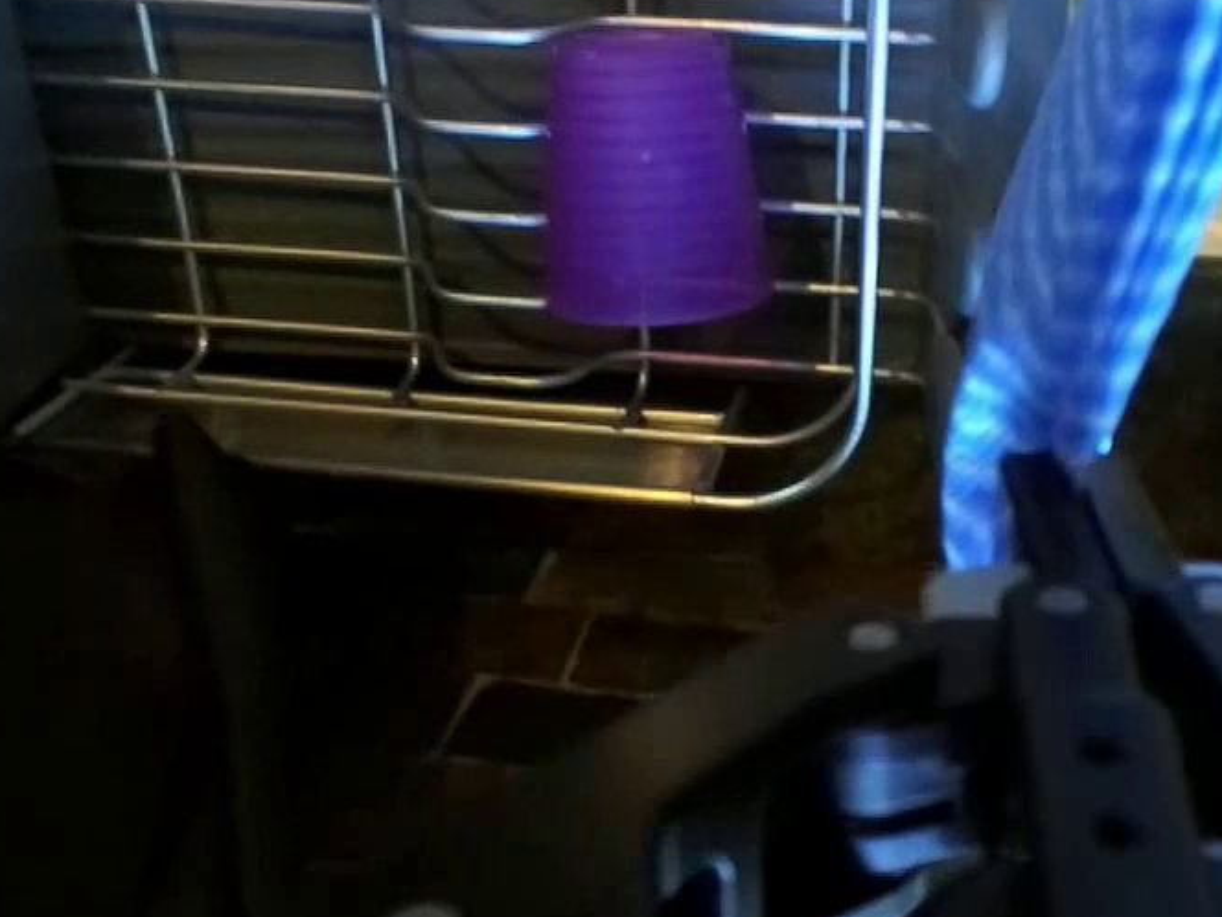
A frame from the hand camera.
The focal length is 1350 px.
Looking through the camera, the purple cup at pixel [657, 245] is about 16.3 inches away.
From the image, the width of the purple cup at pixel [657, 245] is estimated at 2.5 inches.
